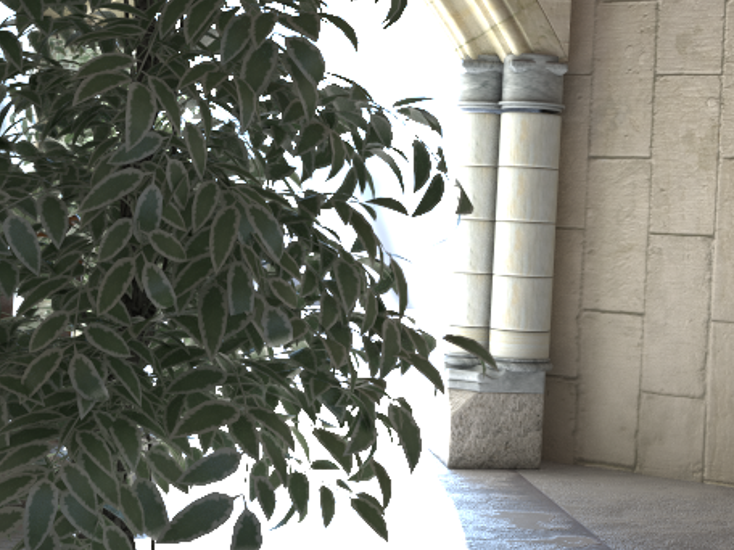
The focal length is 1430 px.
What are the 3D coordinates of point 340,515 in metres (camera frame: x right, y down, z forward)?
(-0.09, 0.82, 4.93)

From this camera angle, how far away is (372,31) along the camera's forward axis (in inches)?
307

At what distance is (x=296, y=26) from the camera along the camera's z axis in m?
1.33

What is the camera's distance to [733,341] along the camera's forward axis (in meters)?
5.76

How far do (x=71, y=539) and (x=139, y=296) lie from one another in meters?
0.29

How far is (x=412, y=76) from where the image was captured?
783 centimetres

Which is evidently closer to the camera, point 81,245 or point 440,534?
point 81,245

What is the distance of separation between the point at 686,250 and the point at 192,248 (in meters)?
4.73

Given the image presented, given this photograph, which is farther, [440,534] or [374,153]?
[440,534]

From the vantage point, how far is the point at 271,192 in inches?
60.9

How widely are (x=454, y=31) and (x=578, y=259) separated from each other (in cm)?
113

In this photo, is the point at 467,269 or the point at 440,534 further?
the point at 467,269

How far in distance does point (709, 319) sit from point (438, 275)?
7.56 ft

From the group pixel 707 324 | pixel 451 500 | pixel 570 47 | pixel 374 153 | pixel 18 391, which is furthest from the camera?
pixel 570 47

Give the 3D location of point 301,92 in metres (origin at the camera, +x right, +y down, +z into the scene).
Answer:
(-0.06, -0.18, 1.44)

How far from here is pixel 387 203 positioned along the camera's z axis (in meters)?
1.53

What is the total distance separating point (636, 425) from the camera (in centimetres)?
604

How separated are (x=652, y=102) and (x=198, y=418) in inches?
193

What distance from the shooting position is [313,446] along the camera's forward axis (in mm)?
6501

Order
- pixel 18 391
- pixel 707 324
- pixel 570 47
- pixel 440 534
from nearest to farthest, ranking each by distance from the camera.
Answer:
pixel 18 391
pixel 440 534
pixel 707 324
pixel 570 47

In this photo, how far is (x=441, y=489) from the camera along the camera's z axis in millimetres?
5490

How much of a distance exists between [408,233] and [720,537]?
136 inches

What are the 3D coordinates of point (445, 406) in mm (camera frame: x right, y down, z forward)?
(336, 563, 6125)
